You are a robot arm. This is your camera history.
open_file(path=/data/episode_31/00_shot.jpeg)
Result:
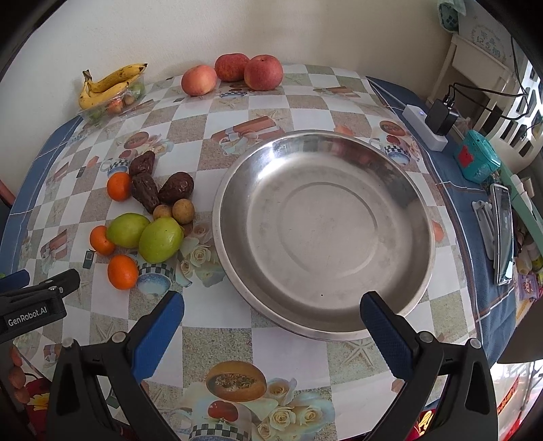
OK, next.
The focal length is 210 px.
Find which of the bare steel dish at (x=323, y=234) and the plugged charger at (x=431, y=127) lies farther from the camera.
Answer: The plugged charger.
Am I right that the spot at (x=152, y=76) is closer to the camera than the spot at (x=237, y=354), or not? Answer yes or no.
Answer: No.
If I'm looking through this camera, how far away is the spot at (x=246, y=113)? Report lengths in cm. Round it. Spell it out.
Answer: Twenty-nine centimetres.
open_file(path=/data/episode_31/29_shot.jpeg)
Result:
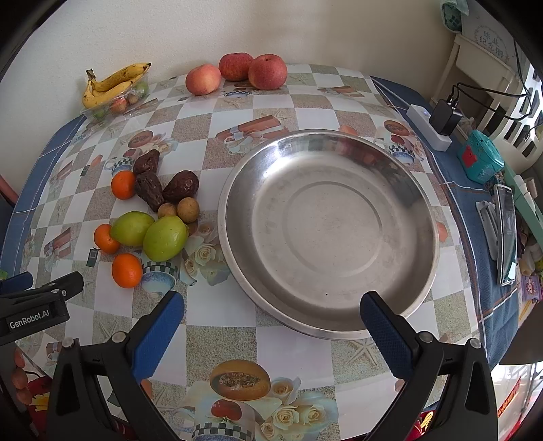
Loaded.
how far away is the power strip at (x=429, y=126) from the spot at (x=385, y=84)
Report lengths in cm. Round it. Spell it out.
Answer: Twenty-two centimetres.
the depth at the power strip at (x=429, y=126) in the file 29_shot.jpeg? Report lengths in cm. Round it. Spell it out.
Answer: Twenty-seven centimetres.
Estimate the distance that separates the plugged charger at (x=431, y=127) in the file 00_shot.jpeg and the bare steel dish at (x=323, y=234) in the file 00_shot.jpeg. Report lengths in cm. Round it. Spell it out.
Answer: Thirty-three centimetres.
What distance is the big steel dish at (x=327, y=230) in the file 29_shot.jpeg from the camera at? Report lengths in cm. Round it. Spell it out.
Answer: Twenty-one centimetres.
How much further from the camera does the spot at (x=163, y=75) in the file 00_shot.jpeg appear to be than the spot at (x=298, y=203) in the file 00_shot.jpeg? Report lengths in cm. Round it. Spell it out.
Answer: Fifteen centimetres.
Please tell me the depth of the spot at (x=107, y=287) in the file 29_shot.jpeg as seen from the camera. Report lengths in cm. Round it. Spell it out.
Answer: Eighteen centimetres.
